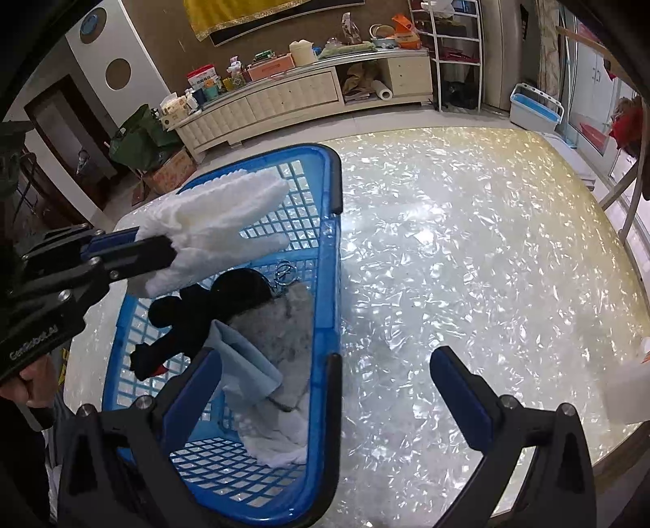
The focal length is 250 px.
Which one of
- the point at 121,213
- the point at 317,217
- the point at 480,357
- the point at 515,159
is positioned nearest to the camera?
the point at 480,357

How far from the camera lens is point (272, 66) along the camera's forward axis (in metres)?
1.016

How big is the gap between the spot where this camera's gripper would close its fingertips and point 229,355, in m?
0.071

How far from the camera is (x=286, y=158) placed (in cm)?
19.8

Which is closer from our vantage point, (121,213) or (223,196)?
(223,196)

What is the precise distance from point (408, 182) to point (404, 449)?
1.067 feet

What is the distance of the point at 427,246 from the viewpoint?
0.265m

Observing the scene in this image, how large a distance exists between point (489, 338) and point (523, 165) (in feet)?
1.050

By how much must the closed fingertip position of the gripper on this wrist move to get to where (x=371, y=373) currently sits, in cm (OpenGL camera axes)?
(4.0, -5.3, -8.3)

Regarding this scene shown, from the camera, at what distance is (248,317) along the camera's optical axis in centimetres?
17.9

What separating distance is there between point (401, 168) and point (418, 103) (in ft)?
4.788

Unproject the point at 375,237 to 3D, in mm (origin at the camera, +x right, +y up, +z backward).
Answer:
(58, 46, -289)

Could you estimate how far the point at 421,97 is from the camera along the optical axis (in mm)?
1197

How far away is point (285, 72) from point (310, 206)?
1.388 meters

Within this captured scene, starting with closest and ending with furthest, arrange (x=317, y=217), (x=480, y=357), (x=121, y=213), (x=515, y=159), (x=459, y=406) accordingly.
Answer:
(x=459, y=406)
(x=480, y=357)
(x=317, y=217)
(x=515, y=159)
(x=121, y=213)

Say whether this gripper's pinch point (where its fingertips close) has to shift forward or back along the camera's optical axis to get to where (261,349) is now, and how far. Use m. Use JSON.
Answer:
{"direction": "forward", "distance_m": 0.051}

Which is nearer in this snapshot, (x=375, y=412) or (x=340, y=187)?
(x=340, y=187)

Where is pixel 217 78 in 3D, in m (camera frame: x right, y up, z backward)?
(-0.701, 1.266, -1.102)

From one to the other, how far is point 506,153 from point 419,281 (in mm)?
320

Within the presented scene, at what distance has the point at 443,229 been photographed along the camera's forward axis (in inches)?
10.66

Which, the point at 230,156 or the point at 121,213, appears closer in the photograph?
the point at 230,156

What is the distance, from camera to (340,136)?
4.052 ft

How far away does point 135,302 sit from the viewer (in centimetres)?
16.1

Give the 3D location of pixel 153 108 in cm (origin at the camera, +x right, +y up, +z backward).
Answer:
(-142.9, 138.8, -132.3)

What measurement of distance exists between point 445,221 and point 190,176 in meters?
1.787

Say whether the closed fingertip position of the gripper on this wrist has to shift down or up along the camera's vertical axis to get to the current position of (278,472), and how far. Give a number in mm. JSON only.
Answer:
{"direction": "down", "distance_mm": 97}

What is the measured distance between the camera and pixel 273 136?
1428mm
